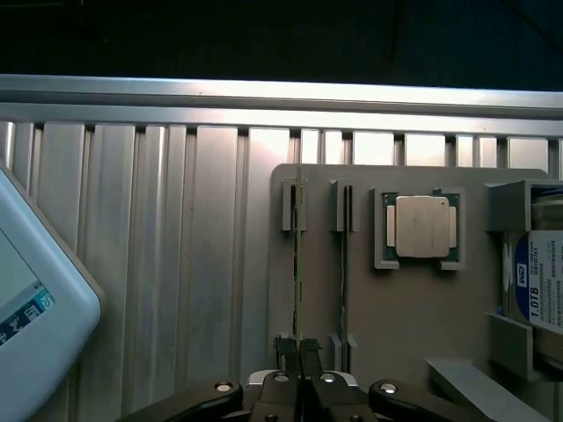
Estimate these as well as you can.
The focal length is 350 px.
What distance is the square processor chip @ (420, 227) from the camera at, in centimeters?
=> 23.9cm
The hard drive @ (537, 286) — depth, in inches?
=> 8.3in
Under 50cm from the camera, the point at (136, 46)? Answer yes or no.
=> No
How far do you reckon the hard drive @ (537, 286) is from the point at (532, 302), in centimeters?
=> 1.2cm
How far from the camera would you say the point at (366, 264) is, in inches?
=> 9.9in
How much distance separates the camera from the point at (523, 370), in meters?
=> 0.214m
